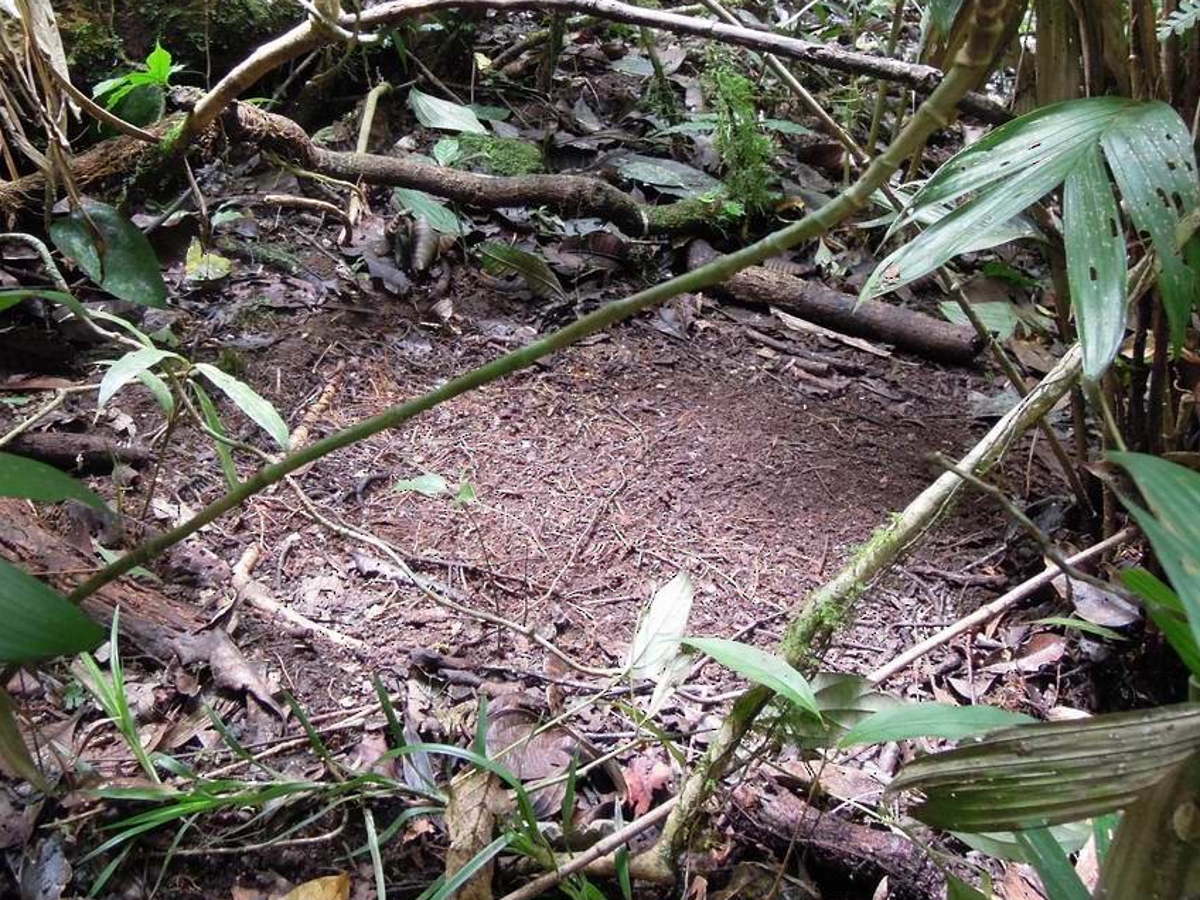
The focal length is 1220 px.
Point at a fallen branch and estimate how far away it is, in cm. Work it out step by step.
Location: (576, 4)
Opposite edges: (251, 53), (1005, 106)
Size in pixels = sqrt((1005 - 251)^2 + (106 - 53)^2) = 756 px
Physical size: about 123.4 cm
Distance = focal length * physical size / size in pixels = 1220 * 123.4 / 756 = 199.1 cm
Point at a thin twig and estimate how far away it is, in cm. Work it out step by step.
Location: (995, 609)
Opposite edges: (869, 681), (1131, 528)
Size in pixels = sqrt((1131 - 869)^2 + (681 - 528)^2) = 303 px
Physical size: about 37.6 cm
Distance = focal length * physical size / size in pixels = 1220 * 37.6 / 303 = 151.4 cm
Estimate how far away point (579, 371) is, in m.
2.274
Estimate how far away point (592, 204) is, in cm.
256.2
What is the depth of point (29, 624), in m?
0.848
